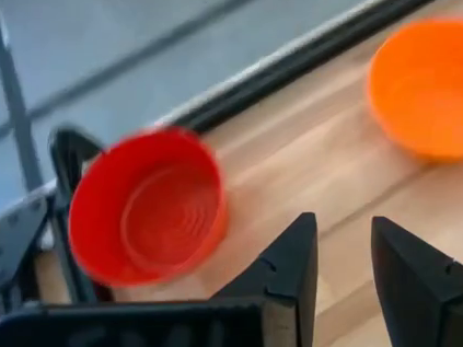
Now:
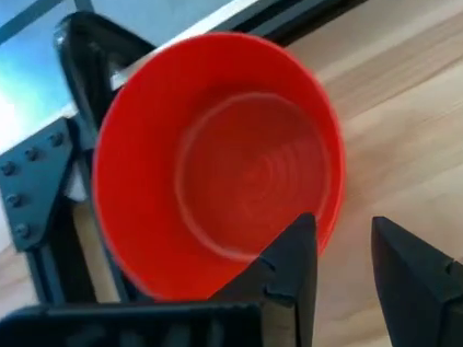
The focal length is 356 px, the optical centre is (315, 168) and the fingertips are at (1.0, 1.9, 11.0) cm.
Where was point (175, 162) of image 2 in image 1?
[122, 215]
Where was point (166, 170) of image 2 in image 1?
[116, 220]
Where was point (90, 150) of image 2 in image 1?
[63, 209]
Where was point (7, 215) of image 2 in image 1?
out of view
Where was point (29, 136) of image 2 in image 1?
[10, 207]
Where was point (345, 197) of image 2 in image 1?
[233, 223]
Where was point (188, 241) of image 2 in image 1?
[130, 268]
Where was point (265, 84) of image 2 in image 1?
[181, 161]
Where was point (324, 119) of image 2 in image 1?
[217, 179]
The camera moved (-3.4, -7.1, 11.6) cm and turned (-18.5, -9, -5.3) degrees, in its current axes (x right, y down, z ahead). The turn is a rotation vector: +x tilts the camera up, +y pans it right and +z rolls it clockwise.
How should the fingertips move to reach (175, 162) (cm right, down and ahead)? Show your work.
In image 1: (122, 215)
Lens distortion: small
With the camera's turn undone = (122, 215) rotated by (18.5, 9, 5.3) degrees = (189, 85)
Shift in y = 85 - 162 = -77 px
Pixels from centre = 85 - 168 = -83 px
Depth = (focal length * move down - pixels from centre * move ahead) / shift = (356 * (-7.1) - (-83) * 11.6) / (-77) = (-2527.6 - (-962.8)) / (-77) = -1564.8 / (-77) = 20.3 cm
Right of the camera = (x - centre x) * depth / focal length = (175 - 315) * 20.3 / 356 = -8.0 cm
Down from the camera = (y - centre y) * depth / focal length = (162 - 168) * 20.3 / 356 = -0.3 cm
From the fingertips = (right, down, depth) - fingertips = (-8.0, -0.3, 20.3) - (1.0, 1.9, 11.0) = (-9.0, -2.2, 9.3) cm
Between the fingers? no
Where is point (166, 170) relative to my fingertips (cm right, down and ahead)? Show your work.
In image 1: (116, 220)
Lens distortion: small
With the camera's turn undone = (116, 220) rotated by (18.5, 9, 5.3) degrees = (184, 89)
Shift in y = 89 - 170 = -81 px
Pixels from centre = 89 - 168 = -79 px
Depth = (focal length * move down - pixels from centre * move ahead) / shift = (356 * (-7.1) - (-79) * 11.6) / (-81) = (-2527.6 - (-916.4)) / (-81) = -1611.2 / (-81) = 19.9 cm
Right of the camera = (x - centre x) * depth / focal length = (166 - 315) * 19.9 / 356 = -8.3 cm
Down from the camera = (y - centre y) * depth / focal length = (170 - 168) * 19.9 / 356 = 0.1 cm
From the fingertips = (right, down, depth) - fingertips = (-8.3, 0.1, 19.9) - (1.0, 1.9, 11.0) = (-9.3, -1.8, 8.9) cm
Between the fingers? no
